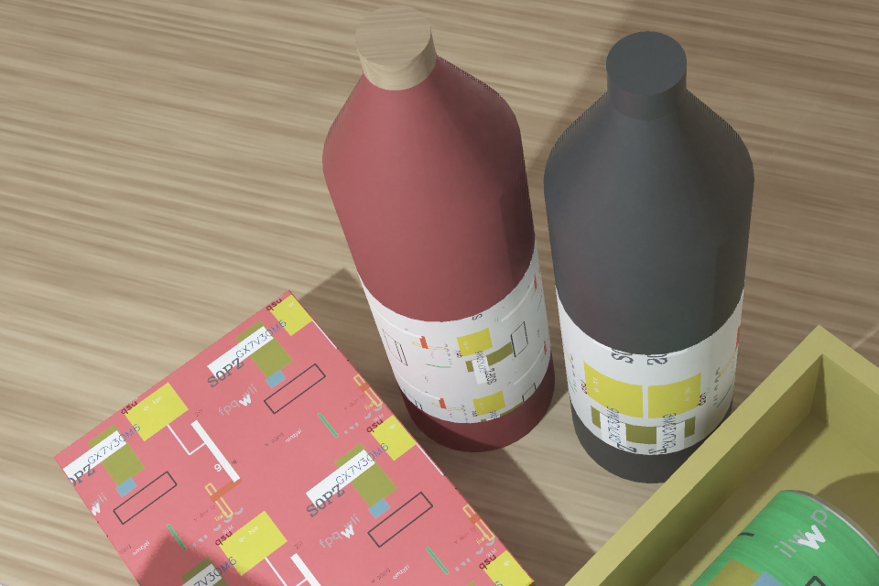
From the camera's viewpoint, the closer of pixel <155, 124> and the bottle at <442, 236> is the bottle at <442, 236>.
From the camera's viewpoint, the closer of pixel <742, 332> and pixel <505, 171> is pixel <505, 171>.
From the camera's viewpoint, the closer of pixel <635, 298> and pixel <284, 507> is pixel <635, 298>.
From the camera's viewpoint, the closer of pixel <450, 446> and pixel <686, 142> is pixel <686, 142>.
The Euclidean distance from pixel <155, 124> to pixel <635, 298> measures 45 cm.
